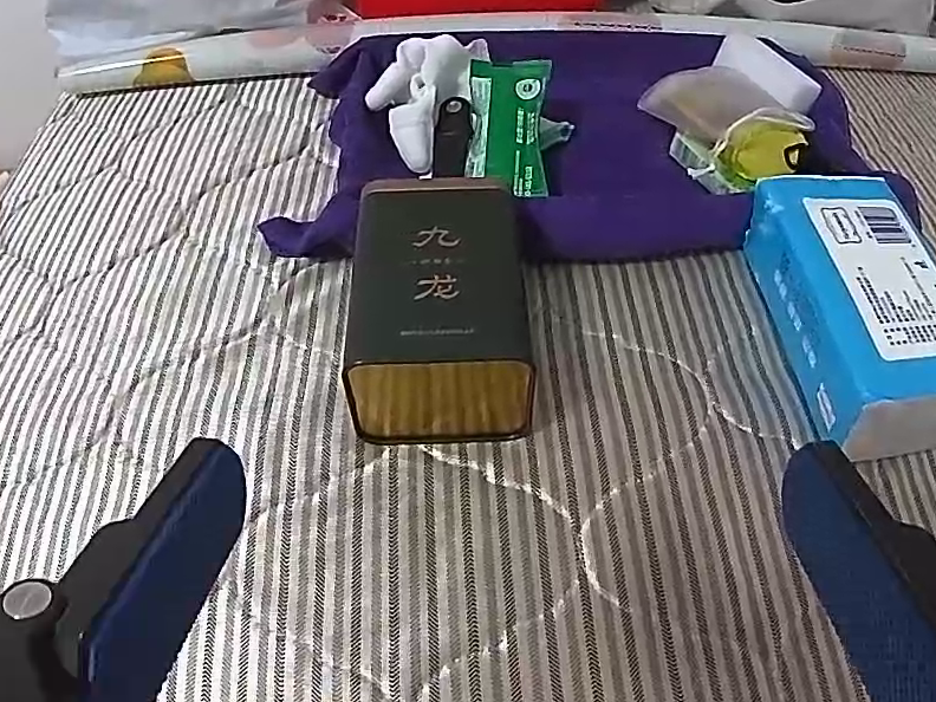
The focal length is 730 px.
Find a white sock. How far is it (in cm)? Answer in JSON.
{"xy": [421, 91], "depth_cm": 46.2}
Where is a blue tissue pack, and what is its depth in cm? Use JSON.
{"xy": [870, 310], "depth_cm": 31.8}
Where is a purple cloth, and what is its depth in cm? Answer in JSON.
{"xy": [610, 138], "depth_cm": 49.8}
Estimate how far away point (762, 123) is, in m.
0.42
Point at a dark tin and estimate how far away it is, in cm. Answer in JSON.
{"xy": [439, 316], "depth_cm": 30.6}
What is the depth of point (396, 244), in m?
0.34
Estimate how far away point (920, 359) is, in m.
0.30
